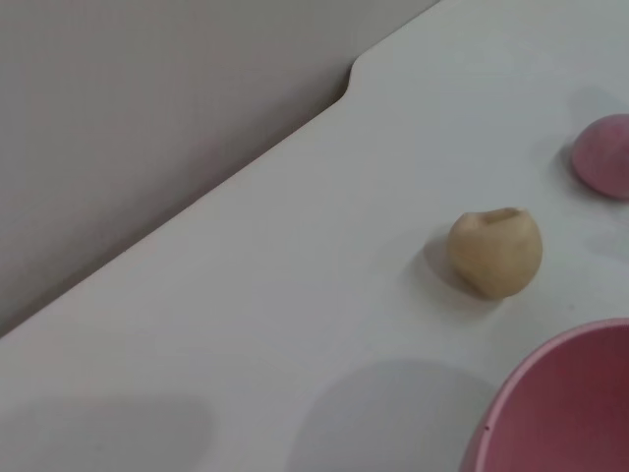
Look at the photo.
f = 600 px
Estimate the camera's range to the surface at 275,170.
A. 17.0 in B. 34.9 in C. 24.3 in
A. 17.0 in
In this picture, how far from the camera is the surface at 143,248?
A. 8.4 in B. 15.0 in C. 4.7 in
B. 15.0 in
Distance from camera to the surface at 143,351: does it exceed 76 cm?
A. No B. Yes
A. No
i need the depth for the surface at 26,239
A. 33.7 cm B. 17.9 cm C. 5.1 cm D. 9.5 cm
A. 33.7 cm
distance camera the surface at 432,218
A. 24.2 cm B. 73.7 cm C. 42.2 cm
C. 42.2 cm
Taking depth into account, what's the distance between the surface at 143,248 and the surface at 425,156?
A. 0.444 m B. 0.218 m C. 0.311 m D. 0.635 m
B. 0.218 m
